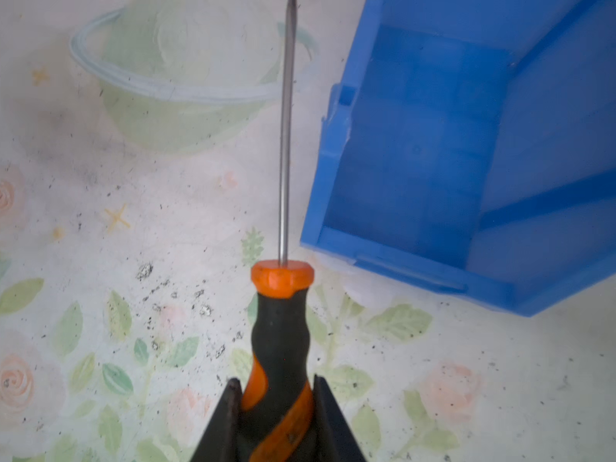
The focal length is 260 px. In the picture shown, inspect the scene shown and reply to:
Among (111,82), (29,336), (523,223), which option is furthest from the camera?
(111,82)

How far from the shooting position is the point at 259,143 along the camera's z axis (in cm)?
25.1

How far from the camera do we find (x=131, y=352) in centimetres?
21.6

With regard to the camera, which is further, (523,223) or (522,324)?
(522,324)

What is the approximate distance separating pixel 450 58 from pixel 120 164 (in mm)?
333

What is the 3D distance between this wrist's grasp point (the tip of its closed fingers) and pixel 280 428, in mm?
20

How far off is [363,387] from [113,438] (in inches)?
8.81

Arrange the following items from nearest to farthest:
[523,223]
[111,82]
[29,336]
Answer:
[523,223], [29,336], [111,82]

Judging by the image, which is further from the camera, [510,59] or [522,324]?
[510,59]

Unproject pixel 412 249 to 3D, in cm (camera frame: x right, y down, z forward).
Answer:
(8.9, 1.6, 23.7)

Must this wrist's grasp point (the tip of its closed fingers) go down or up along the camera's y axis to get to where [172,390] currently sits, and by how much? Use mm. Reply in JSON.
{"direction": "down", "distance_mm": 79}

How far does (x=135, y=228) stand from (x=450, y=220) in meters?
0.290

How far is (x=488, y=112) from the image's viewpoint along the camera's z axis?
0.258 metres

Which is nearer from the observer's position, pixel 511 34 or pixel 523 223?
pixel 523 223

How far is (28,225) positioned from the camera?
0.232 metres

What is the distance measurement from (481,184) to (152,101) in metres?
0.323

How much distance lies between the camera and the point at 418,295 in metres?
0.232

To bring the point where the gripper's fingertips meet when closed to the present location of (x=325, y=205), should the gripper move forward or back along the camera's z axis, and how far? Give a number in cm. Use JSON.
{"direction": "forward", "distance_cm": 6.3}

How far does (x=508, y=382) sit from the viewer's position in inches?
8.79

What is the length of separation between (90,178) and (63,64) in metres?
0.132

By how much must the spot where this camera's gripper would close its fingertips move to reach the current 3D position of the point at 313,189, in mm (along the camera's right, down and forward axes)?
(15, -75, 56)

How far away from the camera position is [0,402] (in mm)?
204

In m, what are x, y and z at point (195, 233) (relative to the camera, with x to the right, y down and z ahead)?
(-0.107, 0.003, 0.235)

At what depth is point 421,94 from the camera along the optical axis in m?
0.259

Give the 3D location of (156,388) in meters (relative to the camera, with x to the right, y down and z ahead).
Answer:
(-0.135, 0.132, 0.212)

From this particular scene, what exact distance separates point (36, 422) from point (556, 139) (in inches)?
18.26

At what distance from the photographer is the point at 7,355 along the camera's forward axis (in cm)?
21.1
